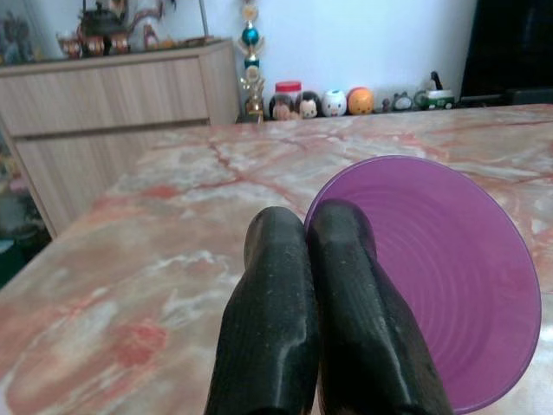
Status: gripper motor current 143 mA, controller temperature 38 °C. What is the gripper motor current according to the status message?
The gripper motor current is 143 mA.
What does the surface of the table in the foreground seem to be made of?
Marble or marble-patterned stone
what is distance of pixel 88,382 to the camera
Give it in mm. Number only.
239
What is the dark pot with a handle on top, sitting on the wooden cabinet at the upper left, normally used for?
It is normally used for heating water or for making and pouring tea.
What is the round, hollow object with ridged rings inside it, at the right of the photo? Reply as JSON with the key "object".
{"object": "cup"}
